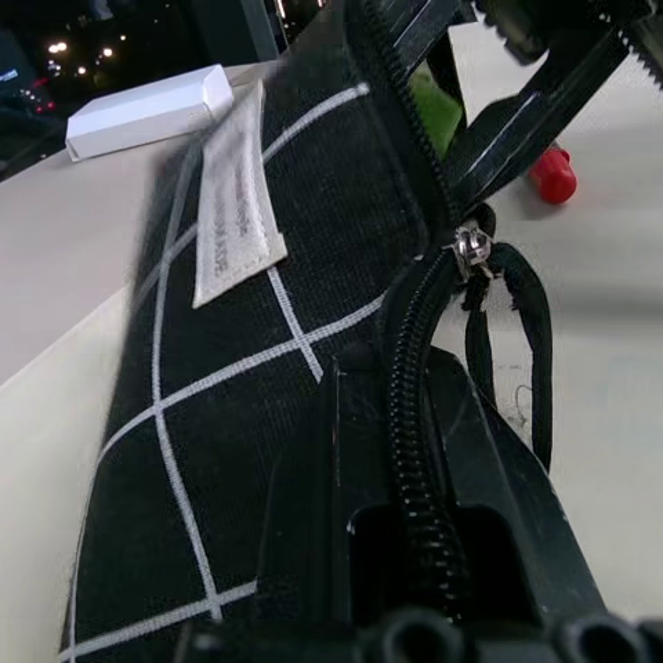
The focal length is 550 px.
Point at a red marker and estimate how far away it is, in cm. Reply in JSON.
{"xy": [553, 176], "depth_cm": 24.5}
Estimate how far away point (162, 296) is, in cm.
13.5
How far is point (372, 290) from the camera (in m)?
0.105
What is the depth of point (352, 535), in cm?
6.0
